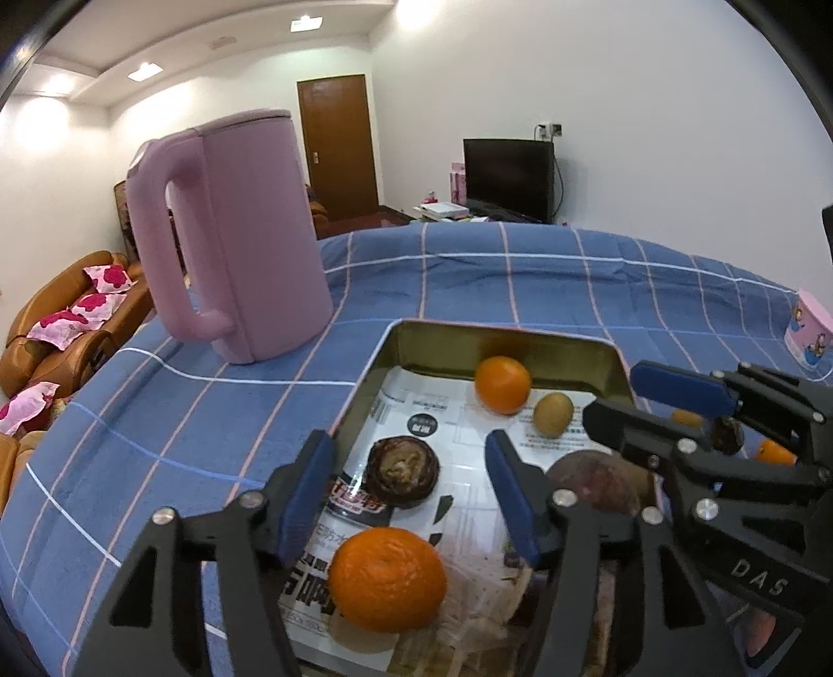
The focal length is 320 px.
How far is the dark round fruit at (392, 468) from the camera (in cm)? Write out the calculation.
True span ≈ 3.6 cm
Endpoints: (367, 463), (438, 478)
Span in pixels = √((438 − 367)² + (478 − 463)²) = 73 px
Depth = focal length × true span / span in pixels = 320 × 3.6 / 73 = 15.8 cm
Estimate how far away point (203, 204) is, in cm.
18.1
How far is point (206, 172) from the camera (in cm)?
16.7
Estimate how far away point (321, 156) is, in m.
3.418
